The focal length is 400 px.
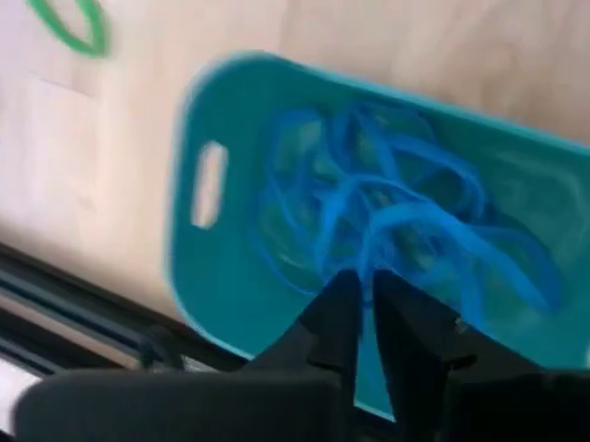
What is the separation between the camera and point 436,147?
0.451 ft

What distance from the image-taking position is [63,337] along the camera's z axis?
26.8 centimetres

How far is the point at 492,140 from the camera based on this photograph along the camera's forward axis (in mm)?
139

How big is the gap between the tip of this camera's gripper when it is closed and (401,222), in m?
0.044

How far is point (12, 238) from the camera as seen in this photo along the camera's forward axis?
26.6 centimetres

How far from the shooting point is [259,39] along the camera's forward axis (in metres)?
0.168

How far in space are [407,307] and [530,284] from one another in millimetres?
88

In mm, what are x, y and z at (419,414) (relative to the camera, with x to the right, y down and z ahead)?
(22, 34, 68)

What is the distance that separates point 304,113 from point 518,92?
7.9 cm

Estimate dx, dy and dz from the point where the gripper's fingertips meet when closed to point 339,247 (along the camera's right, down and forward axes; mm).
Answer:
(-1, -10, 50)

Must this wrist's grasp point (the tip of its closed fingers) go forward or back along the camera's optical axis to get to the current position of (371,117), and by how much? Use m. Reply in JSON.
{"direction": "forward", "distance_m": 0.036}

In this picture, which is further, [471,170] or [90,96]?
[90,96]

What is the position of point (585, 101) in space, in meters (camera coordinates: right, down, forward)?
(0.103, -0.043, 0.132)

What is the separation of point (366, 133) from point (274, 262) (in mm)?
71

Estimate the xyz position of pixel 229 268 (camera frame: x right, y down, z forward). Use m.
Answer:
(-0.027, 0.020, 0.166)

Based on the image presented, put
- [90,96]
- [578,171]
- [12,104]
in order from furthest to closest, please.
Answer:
[12,104]
[90,96]
[578,171]

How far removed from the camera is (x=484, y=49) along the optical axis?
0.139 meters

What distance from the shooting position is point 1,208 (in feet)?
0.854

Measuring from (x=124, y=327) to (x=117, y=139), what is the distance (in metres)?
0.101

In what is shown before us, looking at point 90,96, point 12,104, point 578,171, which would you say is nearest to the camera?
point 578,171

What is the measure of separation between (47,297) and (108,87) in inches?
5.20

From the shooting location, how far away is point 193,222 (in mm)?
149

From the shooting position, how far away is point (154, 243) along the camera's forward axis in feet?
0.740

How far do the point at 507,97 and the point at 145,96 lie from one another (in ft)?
0.525

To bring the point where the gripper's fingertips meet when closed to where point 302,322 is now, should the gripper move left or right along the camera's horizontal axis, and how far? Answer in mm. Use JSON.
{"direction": "left", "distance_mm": 17}

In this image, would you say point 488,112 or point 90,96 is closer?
point 488,112
